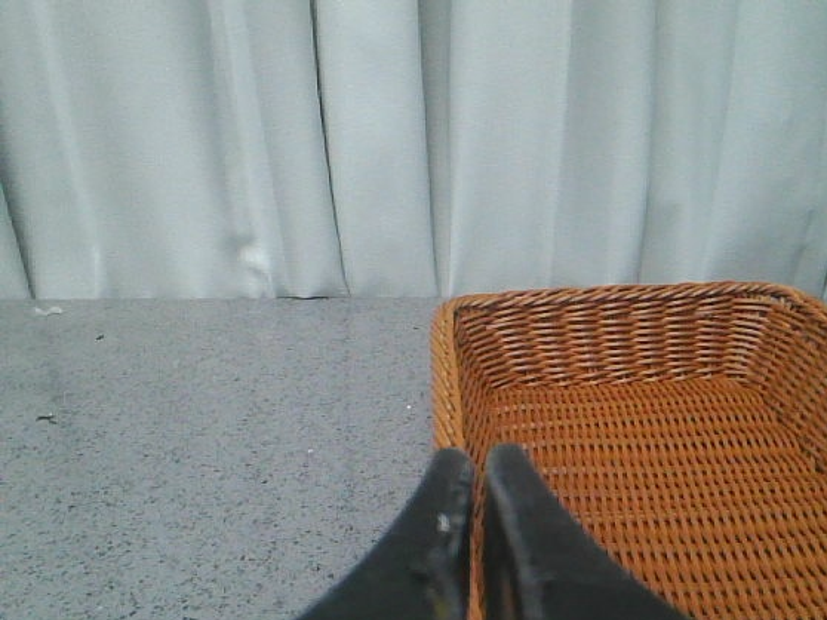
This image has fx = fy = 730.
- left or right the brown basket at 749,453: right
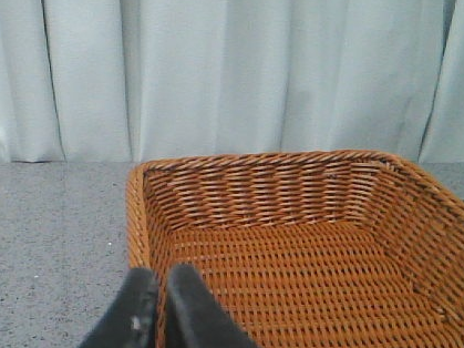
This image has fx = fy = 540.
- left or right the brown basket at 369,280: right
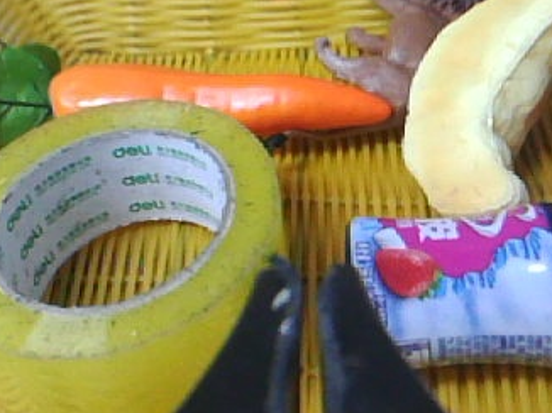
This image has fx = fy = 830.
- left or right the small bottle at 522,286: right
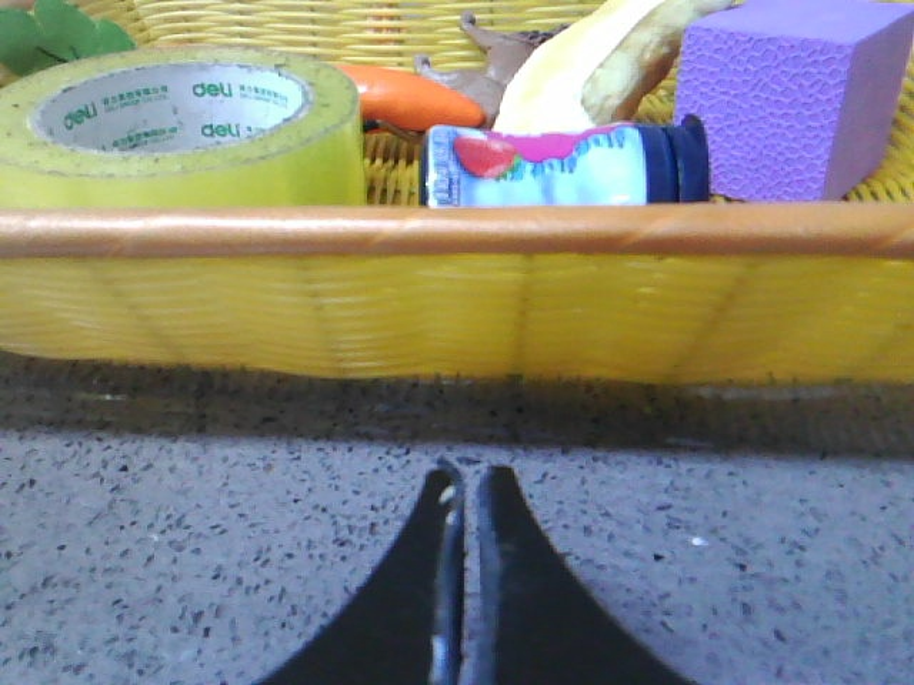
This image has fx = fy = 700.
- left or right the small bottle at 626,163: right
